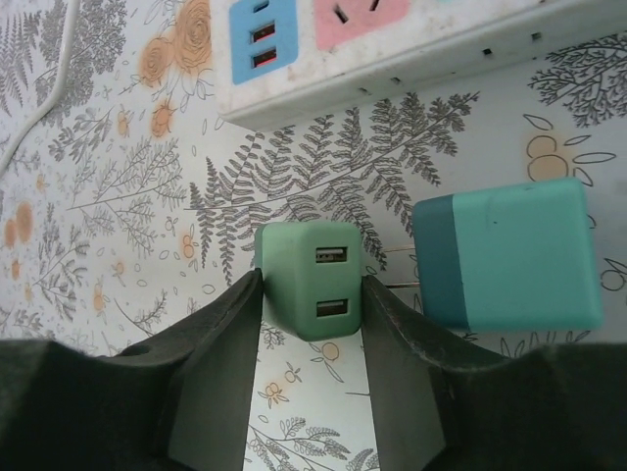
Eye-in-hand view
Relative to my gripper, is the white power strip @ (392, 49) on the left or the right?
right
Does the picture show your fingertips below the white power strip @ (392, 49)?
yes
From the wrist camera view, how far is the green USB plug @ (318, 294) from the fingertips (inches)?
1 in
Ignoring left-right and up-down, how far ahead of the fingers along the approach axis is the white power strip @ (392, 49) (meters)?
0.04 m
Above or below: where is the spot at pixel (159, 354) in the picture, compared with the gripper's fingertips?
below
